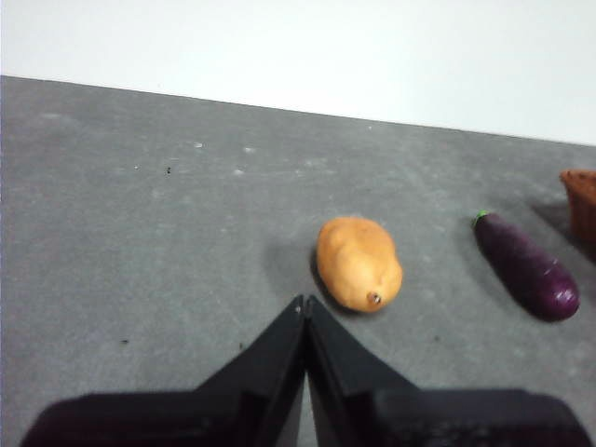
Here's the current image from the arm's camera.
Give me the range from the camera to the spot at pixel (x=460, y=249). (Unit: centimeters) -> Roughly 43.7 centimeters from the viewpoint.
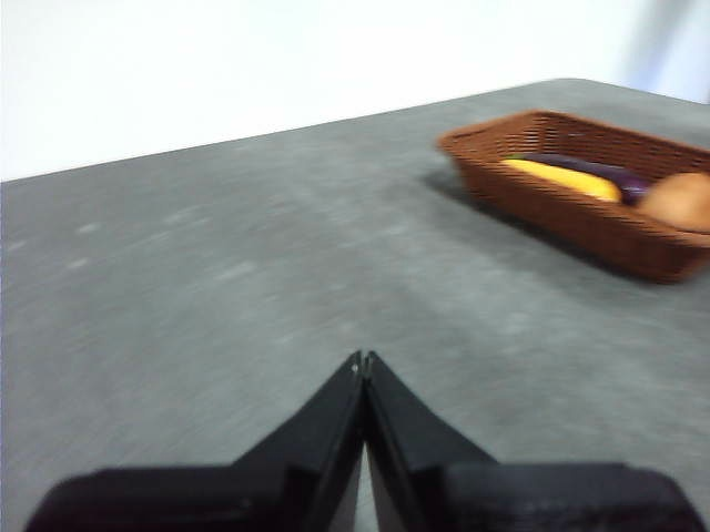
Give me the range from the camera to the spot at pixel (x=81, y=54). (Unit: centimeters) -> Roughly 58.6 centimeters from the viewpoint.
